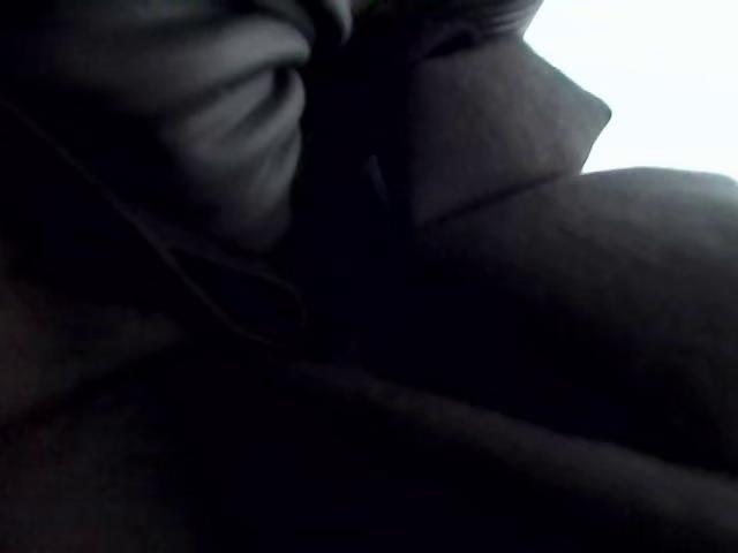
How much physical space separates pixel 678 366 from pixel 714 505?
0.113 feet

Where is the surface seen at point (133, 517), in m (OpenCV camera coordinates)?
(-0.034, 0.035, 0.057)

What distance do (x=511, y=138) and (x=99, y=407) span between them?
0.332ft

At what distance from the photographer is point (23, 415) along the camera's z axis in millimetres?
65

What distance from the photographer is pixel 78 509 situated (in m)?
0.057

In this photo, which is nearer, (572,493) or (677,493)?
(572,493)

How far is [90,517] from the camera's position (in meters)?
0.056

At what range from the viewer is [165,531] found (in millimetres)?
56

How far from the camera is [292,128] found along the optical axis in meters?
0.064

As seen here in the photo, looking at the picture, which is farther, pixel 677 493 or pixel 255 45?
pixel 677 493

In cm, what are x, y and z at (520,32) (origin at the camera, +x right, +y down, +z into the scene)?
(3.7, -5.7, 7.9)

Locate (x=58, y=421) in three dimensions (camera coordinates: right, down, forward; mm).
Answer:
(-53, 23, 66)

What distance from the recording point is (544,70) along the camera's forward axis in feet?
0.269

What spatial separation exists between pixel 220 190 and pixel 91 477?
53mm

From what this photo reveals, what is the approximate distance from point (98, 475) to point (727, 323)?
0.116m

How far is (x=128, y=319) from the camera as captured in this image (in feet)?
0.237

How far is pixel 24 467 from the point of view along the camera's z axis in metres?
0.062

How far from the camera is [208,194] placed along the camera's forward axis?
6.1cm

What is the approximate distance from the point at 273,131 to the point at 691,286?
0.085 m
